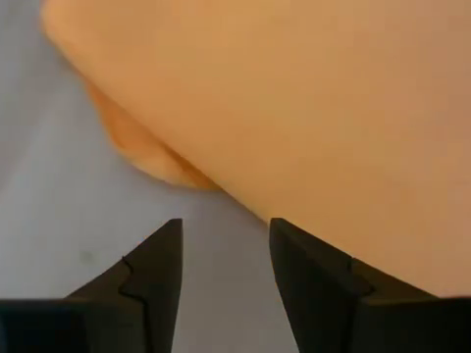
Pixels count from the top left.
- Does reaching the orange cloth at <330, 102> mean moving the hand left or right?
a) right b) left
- a
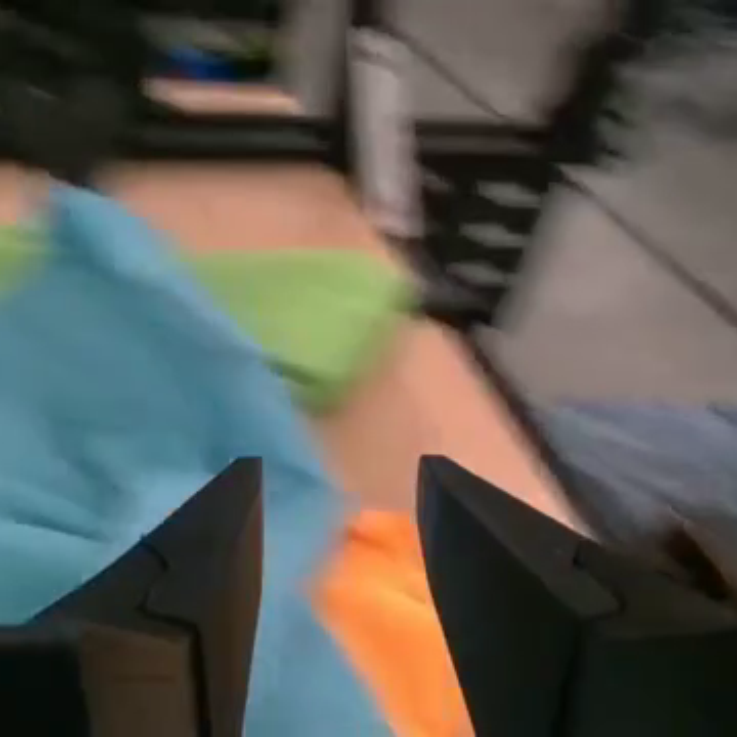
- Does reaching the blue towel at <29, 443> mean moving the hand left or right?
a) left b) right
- a
